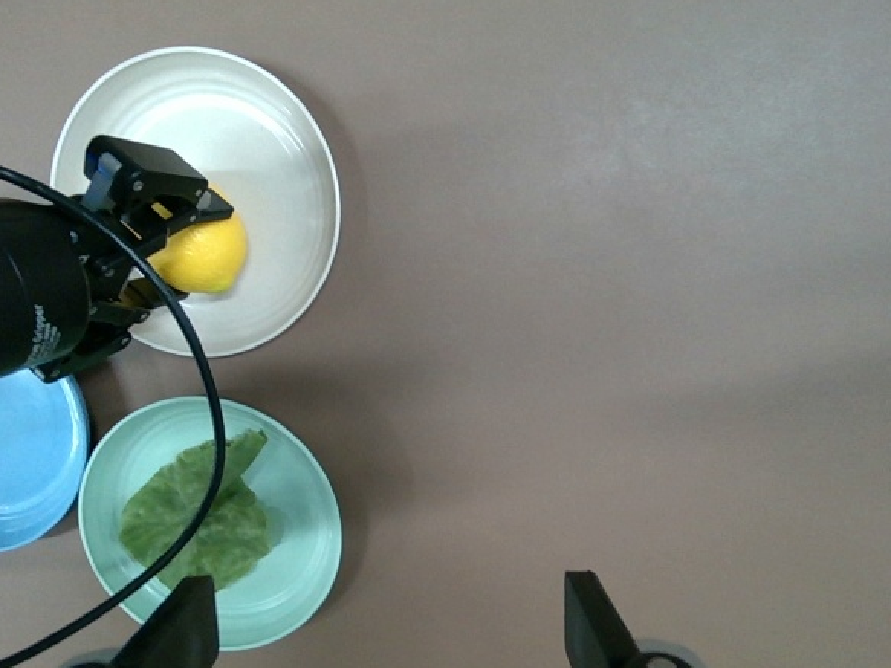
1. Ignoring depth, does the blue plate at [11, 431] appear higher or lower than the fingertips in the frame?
higher
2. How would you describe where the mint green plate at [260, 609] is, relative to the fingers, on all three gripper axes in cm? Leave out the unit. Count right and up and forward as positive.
-12, -16, 27
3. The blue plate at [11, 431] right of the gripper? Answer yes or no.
no
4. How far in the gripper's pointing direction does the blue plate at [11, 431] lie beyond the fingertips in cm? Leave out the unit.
28
